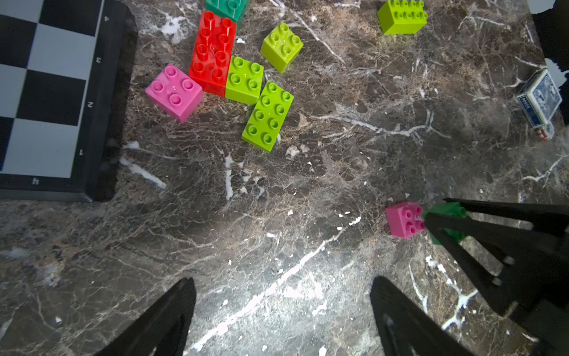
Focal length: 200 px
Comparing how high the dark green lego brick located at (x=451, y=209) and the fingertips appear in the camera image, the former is higher.
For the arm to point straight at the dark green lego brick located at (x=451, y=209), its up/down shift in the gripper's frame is 1.2 inches down.
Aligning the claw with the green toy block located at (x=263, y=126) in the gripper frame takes 0.6 inches to the left and 1.5 inches up.
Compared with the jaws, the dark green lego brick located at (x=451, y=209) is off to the right.
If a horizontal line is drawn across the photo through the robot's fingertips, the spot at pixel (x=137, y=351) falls below it.
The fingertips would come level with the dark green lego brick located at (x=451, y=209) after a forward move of 3.8 inches.
